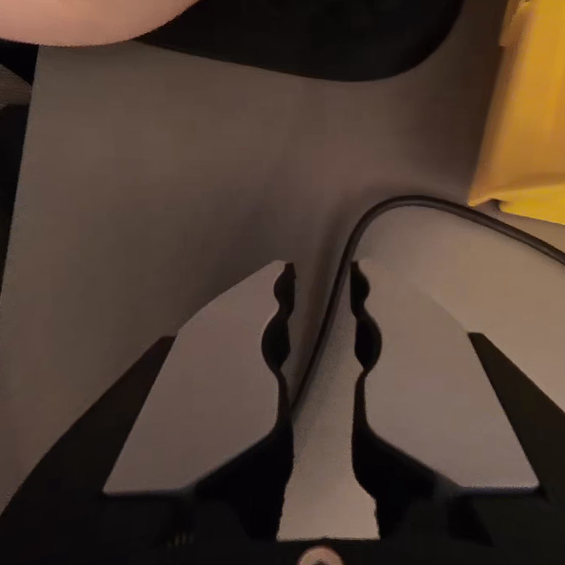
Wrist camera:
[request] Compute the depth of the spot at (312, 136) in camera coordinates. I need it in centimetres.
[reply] 18.4 centimetres
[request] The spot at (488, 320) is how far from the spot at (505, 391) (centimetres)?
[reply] 10.4 centimetres
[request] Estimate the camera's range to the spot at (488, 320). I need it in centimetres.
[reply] 16.8 centimetres
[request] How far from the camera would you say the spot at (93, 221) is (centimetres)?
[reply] 20.3 centimetres
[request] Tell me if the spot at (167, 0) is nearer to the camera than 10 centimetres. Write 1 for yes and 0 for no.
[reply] 0
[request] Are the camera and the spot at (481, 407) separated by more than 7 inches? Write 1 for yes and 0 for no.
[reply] 0
